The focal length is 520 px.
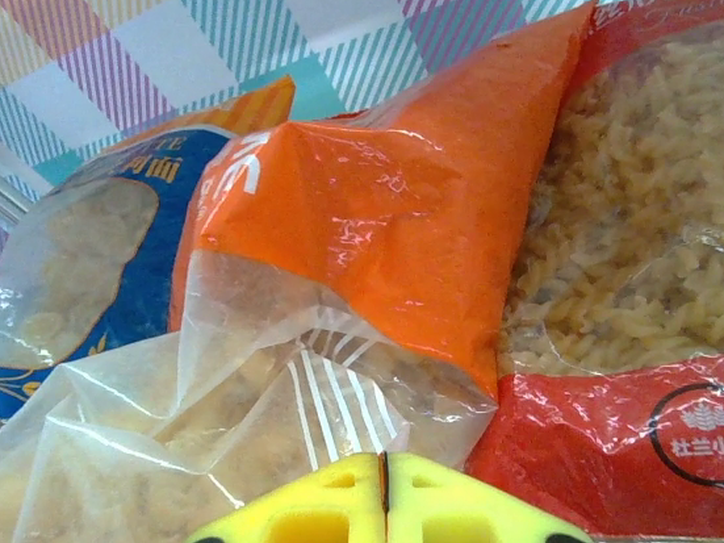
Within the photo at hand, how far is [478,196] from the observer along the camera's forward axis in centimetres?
13.5

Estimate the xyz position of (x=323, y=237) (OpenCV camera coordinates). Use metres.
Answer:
(-0.010, -0.009, 0.137)

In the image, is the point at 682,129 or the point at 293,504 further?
the point at 682,129

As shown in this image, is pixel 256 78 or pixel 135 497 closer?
pixel 135 497

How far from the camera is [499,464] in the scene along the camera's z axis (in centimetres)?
12.5

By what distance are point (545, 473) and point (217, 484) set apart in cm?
7.7

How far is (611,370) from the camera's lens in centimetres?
12.2

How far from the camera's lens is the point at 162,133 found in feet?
1.024

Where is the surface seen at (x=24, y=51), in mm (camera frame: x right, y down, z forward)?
(-336, -219, 526)

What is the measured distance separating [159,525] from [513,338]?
101 mm

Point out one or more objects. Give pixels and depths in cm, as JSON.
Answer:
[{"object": "orange bag", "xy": [394, 220], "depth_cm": 13.6}]

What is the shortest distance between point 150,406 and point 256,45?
1.337ft

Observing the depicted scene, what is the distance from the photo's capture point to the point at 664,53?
156 mm

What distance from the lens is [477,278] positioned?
133mm

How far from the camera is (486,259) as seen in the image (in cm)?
13.6

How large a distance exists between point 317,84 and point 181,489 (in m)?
0.424

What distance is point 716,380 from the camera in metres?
0.108

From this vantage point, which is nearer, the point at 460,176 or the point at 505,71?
the point at 460,176
